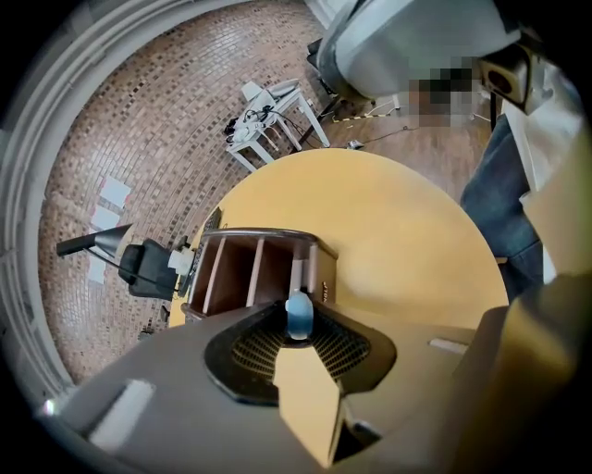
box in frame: true
